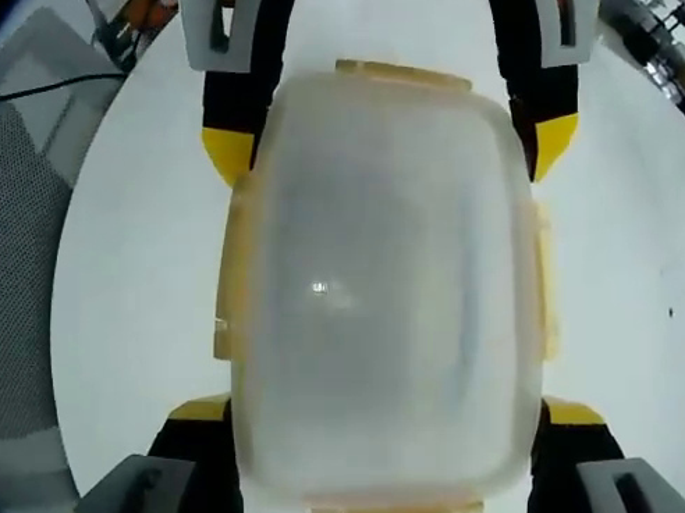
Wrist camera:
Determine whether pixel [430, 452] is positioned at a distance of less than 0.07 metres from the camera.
no
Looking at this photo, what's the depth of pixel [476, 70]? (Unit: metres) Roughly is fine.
0.21 metres
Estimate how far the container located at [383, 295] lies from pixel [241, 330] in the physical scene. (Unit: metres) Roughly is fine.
0.08 metres
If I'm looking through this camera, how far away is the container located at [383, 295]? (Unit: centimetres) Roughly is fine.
16 centimetres
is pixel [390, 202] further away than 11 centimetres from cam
yes
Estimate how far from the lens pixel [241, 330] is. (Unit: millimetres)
149 millimetres
